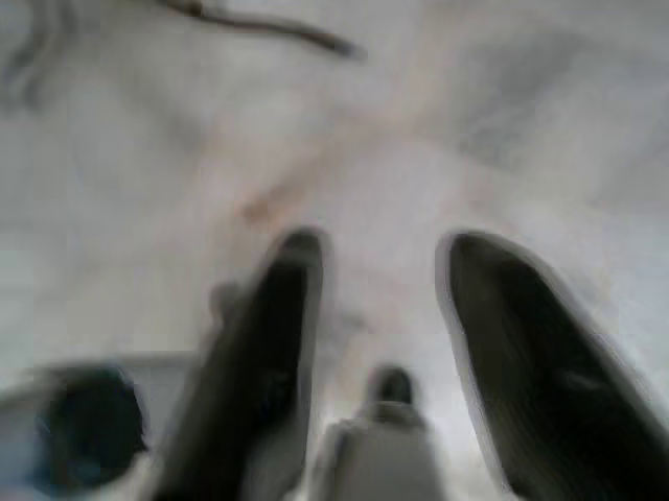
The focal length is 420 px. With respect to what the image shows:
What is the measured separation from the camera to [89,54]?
2.861 feet

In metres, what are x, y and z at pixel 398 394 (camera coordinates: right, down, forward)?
(0.093, 0.210, 0.606)

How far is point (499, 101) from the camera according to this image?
64.5 centimetres

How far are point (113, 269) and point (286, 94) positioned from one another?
0.466 metres

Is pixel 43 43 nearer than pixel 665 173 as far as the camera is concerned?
No

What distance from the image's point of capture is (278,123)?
75.7cm

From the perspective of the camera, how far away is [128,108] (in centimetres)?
84.1

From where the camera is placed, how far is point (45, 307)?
32.24 inches

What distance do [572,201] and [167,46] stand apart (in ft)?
2.606

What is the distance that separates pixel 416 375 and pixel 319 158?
37.5cm

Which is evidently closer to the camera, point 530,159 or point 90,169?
point 530,159

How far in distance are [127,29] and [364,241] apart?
2.241ft

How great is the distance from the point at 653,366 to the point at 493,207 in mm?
292

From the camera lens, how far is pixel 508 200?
61.6 cm

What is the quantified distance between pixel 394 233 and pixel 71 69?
76.9 centimetres

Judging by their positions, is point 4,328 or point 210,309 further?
point 4,328

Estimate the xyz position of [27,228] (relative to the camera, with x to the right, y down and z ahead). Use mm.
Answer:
(-623, -42, 852)

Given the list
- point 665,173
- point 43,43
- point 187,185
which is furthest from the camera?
point 43,43

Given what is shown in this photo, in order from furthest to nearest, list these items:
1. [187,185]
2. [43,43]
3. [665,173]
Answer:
1. [43,43]
2. [187,185]
3. [665,173]

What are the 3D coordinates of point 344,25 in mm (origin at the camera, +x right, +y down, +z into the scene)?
(18, -406, 761)

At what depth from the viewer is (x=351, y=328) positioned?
0.636 meters

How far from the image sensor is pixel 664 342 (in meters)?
0.551

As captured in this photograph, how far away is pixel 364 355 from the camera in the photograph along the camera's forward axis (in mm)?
626
